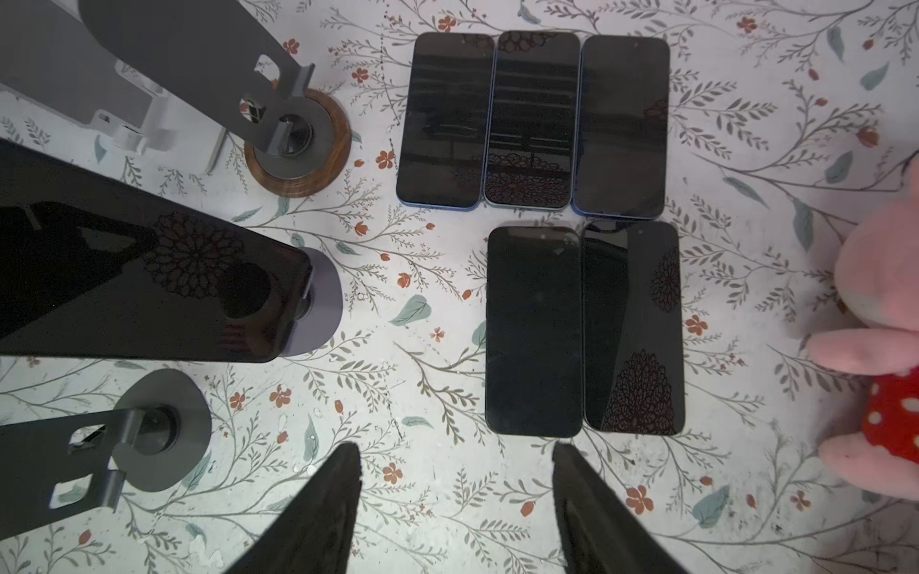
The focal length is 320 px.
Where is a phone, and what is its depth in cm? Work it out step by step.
Location: (620, 180)
Edges: (617, 216), (628, 36)
Size in pixels = sqrt((628 - 617)^2 + (216 - 36)^2) = 180 px
Actual size: about 14.7 cm
Distance = focal length * actual size / size in pixels = 320 * 14.7 / 180 = 26.1 cm
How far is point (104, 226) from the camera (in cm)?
13.3
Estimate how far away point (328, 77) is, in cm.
29.3
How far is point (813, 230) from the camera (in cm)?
24.9
